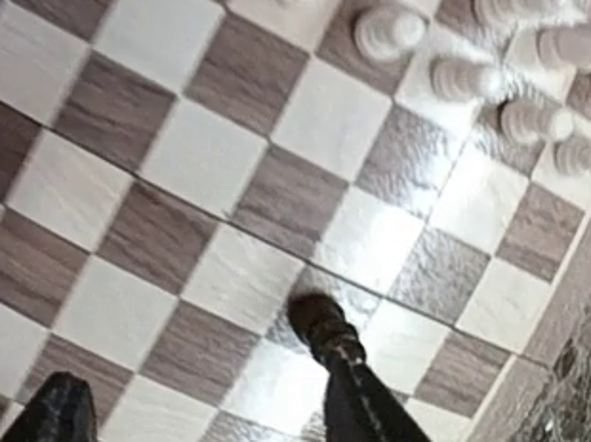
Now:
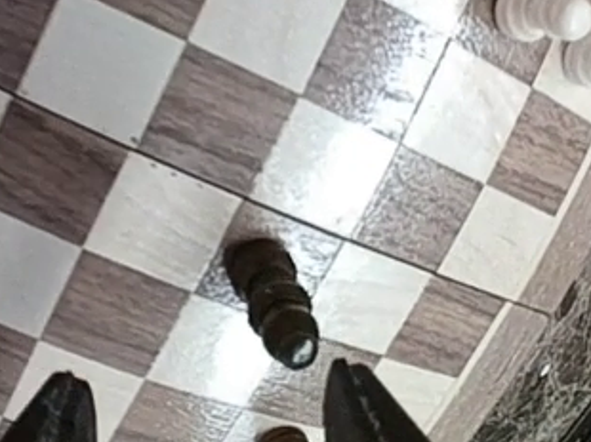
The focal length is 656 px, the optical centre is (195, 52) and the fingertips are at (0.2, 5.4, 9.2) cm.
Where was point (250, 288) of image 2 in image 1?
[311, 329]
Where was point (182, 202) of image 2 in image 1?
[259, 264]
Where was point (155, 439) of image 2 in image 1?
out of view
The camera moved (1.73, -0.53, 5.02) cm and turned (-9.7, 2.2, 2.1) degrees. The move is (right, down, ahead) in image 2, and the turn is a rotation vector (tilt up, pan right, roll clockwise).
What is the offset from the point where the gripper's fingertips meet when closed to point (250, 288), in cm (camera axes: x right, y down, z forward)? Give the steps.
Match in image 1: (311, 329)
Lens distortion: too large to triangulate
Depth by eye ≈ 14.7 cm
Right of the camera ≈ 1.3 cm
Down from the camera ≈ 5.6 cm
Offset = (right, down, depth) − fingertips = (1.3, 5.6, 14.7) − (0.2, 5.4, 9.2) = (1.1, 0.2, 5.5) cm
If I closed now, would that point be between the fingertips? no
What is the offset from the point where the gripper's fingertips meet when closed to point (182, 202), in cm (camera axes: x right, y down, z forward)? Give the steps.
Match in image 1: (259, 264)
Lens distortion: too large to triangulate
Depth by eye ≈ 15.6 cm
Right of the camera = (x − centre x) × depth ÷ focal length = (182 − 195) × 15.6 ÷ 656 = -0.3 cm
Down from the camera = (y − centre y) × depth ÷ focal length = (202 − 52) × 15.6 ÷ 656 = 3.6 cm
Offset = (right, down, depth) − fingertips = (-0.3, 3.6, 15.6) − (0.2, 5.4, 9.2) = (-0.5, -1.8, 6.4) cm
If I closed now, would that point be between the fingertips? no
